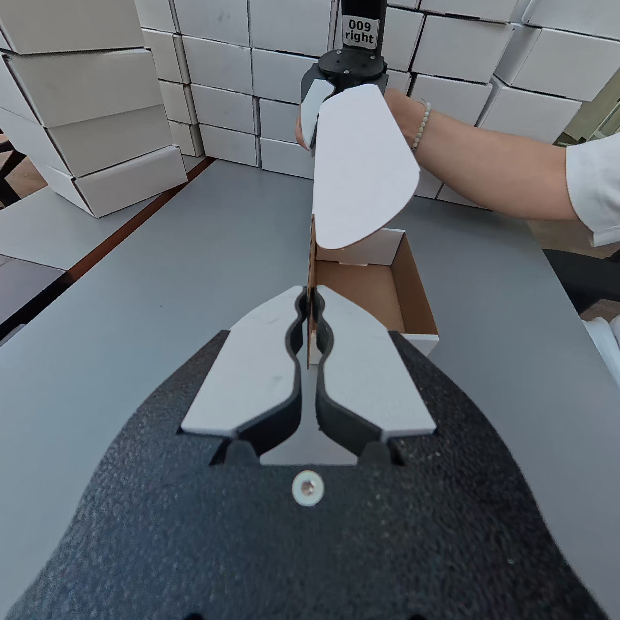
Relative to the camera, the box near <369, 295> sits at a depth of 12 in.
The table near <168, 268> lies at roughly 12 in from the camera.
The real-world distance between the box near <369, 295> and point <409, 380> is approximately 10 in.
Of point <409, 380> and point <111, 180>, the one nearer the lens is point <409, 380>.
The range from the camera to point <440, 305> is 12 in.
